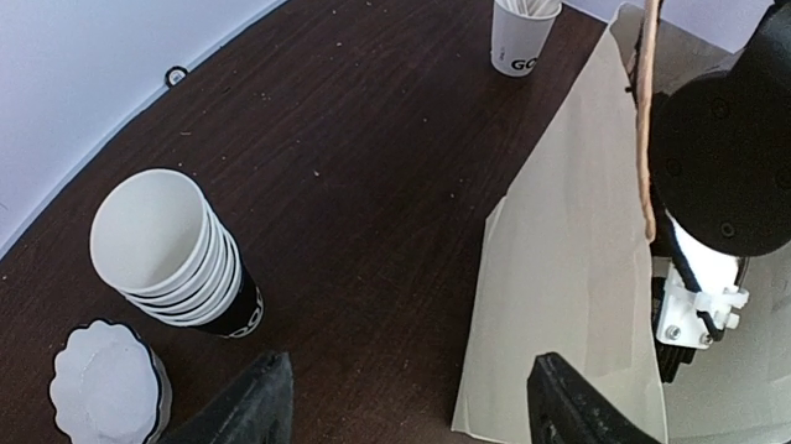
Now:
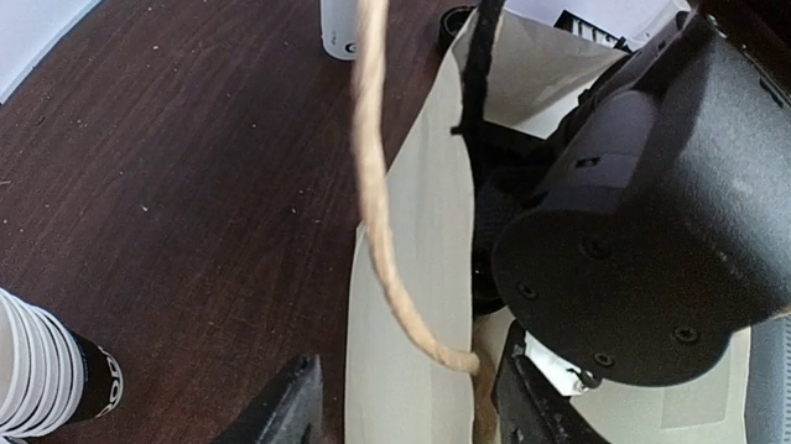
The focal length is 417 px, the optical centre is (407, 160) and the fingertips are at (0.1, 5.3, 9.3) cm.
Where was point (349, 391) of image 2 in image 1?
[473, 347]
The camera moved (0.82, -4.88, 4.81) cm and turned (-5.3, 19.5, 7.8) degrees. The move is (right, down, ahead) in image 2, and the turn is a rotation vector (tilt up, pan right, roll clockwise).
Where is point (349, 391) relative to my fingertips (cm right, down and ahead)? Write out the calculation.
Same point in image 1: (473, 347)
Lens distortion: too large to triangulate
Estimated depth ≈ 30.1 cm
Right of the camera ≈ -4.7 cm
Down from the camera ≈ 18.7 cm
Offset = (right, down, depth) − fingertips = (-4.7, 18.7, 30.1) − (0.1, 5.3, 9.3) = (-4.8, 13.4, 20.8) cm
Is that point where the fingertips would close? no
